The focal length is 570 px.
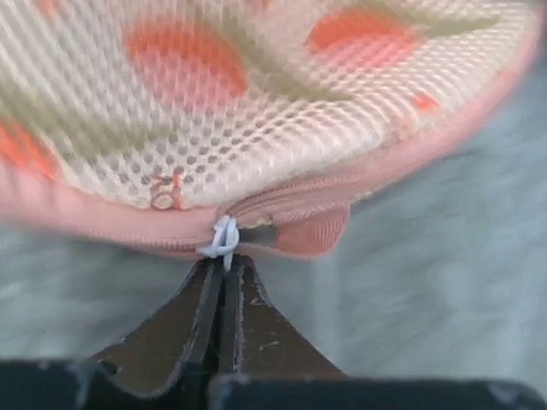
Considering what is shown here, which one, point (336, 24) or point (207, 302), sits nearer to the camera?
point (207, 302)

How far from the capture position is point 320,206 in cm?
15.5

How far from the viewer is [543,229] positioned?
220 millimetres

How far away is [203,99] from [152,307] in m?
0.058

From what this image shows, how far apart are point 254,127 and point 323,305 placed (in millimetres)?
67

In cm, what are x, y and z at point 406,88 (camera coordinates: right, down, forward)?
(3.5, -3.0, 15.0)

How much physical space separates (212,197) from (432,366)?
0.344ft

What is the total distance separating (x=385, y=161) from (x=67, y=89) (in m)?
0.080

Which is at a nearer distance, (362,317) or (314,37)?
(314,37)

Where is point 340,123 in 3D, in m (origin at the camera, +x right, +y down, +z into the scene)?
(0.016, -0.020, 0.140)

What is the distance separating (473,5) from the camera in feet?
0.548

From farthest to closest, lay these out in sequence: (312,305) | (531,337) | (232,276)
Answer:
1. (531,337)
2. (312,305)
3. (232,276)

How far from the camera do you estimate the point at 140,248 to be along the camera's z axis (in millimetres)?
153

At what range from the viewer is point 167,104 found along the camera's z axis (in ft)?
0.435

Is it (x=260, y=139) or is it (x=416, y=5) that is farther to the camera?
(x=416, y=5)

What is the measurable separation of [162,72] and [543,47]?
17.7cm

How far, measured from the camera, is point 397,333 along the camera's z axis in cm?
18.6

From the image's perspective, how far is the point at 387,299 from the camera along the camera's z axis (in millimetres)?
186

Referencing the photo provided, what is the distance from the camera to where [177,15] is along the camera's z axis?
0.459 ft

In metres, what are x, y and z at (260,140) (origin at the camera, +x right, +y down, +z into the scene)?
(-0.003, -0.015, 0.134)

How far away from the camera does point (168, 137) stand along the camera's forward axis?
0.130 meters

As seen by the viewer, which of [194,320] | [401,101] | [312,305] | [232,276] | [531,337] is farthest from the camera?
[531,337]

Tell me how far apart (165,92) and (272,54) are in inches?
1.22
